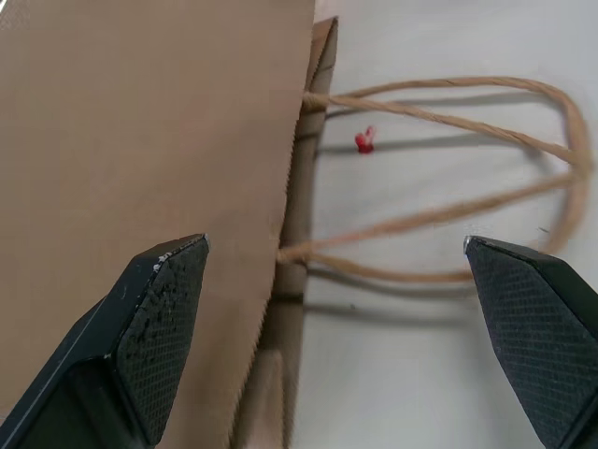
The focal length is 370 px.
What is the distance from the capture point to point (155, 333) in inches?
2.66

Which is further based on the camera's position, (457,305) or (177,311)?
(457,305)

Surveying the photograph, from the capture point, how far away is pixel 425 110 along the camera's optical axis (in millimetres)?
141

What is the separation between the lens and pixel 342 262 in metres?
0.134

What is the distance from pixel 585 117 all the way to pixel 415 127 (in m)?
0.053

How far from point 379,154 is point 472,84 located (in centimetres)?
4.1

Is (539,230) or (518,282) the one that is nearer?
(518,282)

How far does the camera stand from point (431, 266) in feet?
0.383

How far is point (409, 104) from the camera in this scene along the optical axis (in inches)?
5.74

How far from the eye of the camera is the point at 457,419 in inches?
3.71

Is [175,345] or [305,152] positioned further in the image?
[305,152]

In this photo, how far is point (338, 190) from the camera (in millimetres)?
149

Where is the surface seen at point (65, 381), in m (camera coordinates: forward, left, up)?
(0.053, 0.034, -0.023)

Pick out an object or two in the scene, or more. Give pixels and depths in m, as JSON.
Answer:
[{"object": "bag handles", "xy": [447, 210], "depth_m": 0.122}]

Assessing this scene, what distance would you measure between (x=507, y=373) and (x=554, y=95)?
91mm

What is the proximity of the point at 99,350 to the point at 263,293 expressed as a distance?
0.244 feet

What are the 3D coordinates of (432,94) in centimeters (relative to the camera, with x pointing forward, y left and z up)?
(14.2, -5.1, 5.0)

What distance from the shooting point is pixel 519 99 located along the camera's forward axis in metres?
0.124
